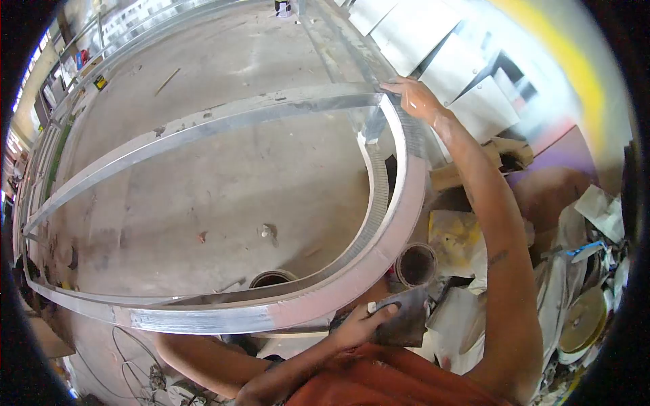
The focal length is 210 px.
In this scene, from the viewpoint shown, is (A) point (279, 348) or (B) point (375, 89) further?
(A) point (279, 348)

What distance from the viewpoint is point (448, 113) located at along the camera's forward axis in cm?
33.5

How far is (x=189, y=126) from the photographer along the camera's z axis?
0.382 meters

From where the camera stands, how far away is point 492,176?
0.246 metres

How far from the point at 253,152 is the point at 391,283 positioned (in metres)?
0.795

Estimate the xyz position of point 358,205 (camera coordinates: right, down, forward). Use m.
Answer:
(0.161, 0.049, 0.903)

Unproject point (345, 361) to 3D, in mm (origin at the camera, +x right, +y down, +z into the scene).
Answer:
(41, 294, 275)

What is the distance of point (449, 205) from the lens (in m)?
0.839

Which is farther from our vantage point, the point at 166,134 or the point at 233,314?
the point at 166,134

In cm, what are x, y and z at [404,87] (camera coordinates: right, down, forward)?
(17.2, -22.4, 37.0)

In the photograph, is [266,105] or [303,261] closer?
[266,105]

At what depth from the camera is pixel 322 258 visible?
80.9cm

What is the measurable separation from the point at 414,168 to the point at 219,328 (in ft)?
1.515

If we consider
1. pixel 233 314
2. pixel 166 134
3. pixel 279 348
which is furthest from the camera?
pixel 279 348

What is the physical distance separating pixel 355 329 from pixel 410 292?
10.9 centimetres

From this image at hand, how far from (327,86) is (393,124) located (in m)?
0.182

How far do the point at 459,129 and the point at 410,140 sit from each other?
0.116 m

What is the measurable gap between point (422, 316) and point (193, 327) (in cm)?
39.4

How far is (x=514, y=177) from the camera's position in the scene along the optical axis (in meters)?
0.646

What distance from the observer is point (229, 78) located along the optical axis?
109.5 centimetres

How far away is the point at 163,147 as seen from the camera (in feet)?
1.270

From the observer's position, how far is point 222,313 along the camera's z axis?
270mm

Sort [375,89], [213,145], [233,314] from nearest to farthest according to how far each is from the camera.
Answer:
[233,314] < [375,89] < [213,145]
